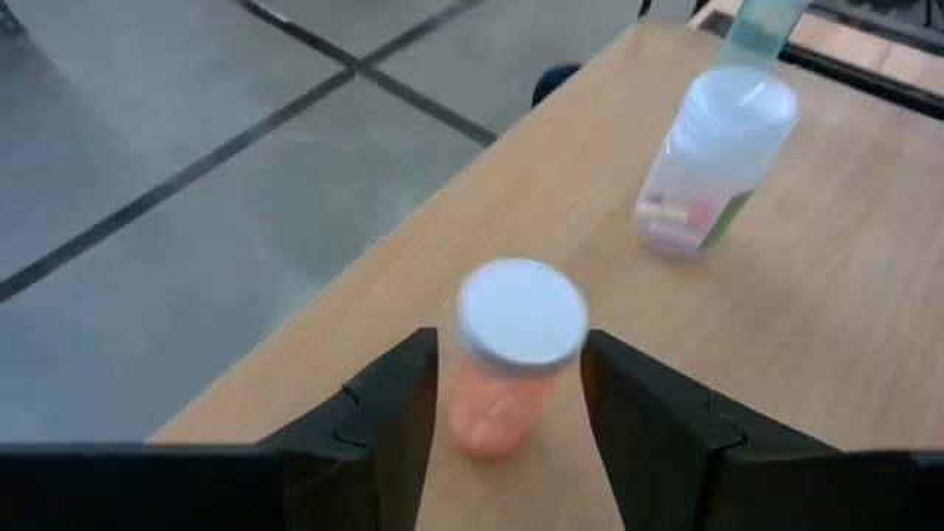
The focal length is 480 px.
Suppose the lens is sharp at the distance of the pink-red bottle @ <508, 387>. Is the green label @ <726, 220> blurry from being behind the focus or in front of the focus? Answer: Behind the focus.
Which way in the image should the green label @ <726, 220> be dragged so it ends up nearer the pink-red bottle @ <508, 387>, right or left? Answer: Left.
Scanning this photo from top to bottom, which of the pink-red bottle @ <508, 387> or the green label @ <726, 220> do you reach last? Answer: The pink-red bottle.
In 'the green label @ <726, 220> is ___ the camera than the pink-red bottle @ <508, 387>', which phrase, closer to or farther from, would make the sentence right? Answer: Farther from.
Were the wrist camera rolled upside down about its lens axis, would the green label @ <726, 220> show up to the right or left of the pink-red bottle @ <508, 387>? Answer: Left.
